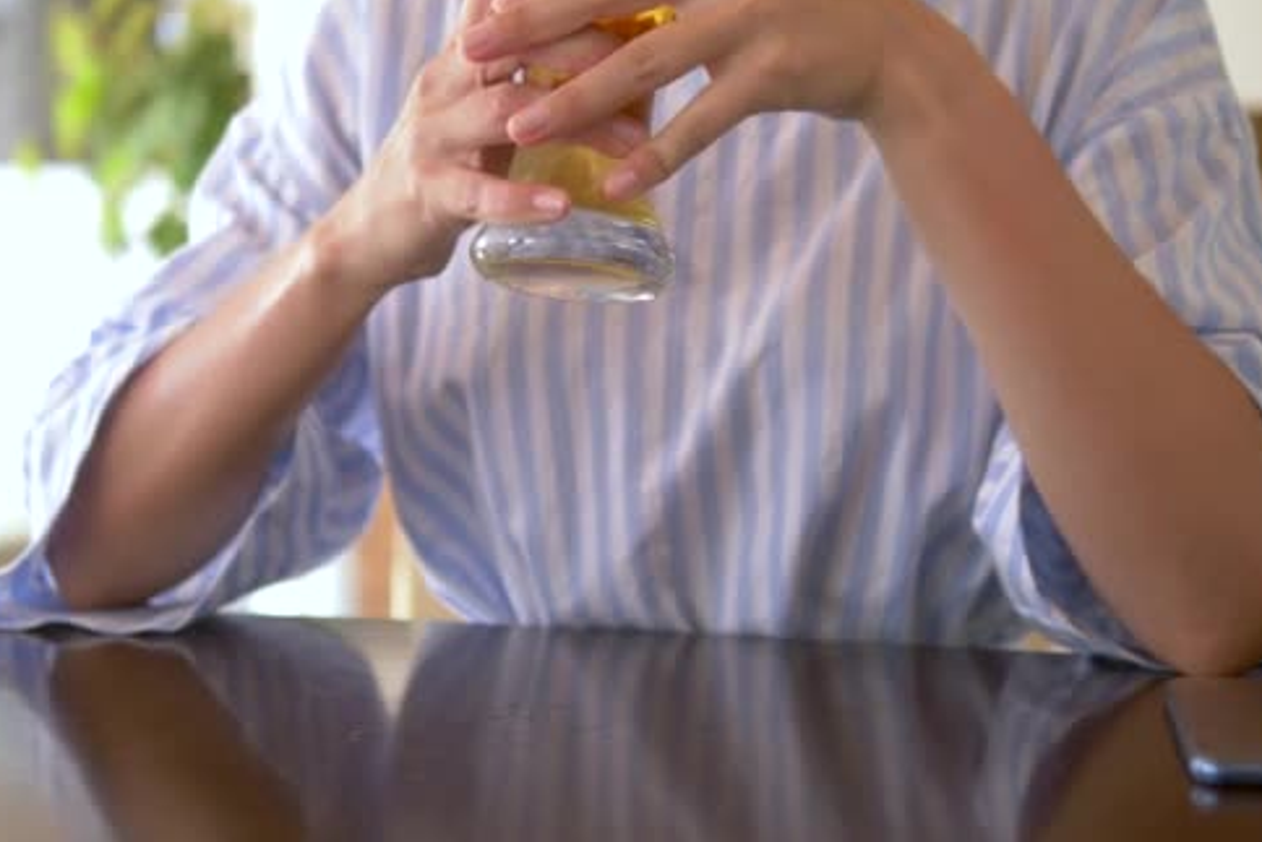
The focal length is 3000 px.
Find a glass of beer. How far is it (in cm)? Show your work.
Pixel: (590, 222)
Opposite edges: (564, 298), (621, 19)
Span in pixels = √((621 − 564)² + (298 − 19)²) = 285 px
Physical span ≈ 10.5 cm
Distance from the camera = focal length × physical span ÷ span in pixels = 3000 × 10.5 ÷ 285 = 110.5 cm
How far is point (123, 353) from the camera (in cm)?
130.6
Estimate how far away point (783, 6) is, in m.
1.078
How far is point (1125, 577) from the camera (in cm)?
116.8
